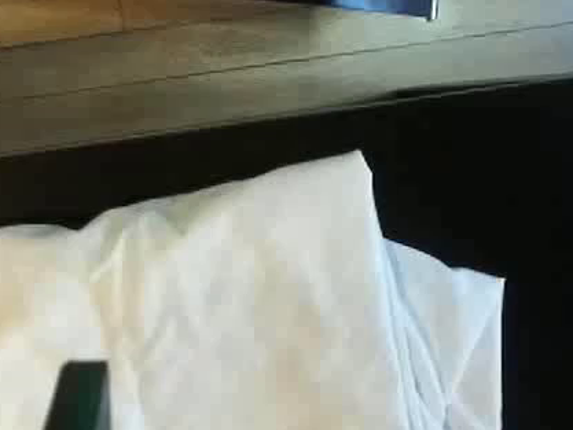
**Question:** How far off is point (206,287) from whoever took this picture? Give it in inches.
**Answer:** Close to 21.3 in.

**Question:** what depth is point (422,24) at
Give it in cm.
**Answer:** Approximately 138.8 cm.

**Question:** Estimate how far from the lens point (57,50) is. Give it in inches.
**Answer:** The depth is 50.5 in.

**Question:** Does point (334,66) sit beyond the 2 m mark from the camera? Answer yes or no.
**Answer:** no

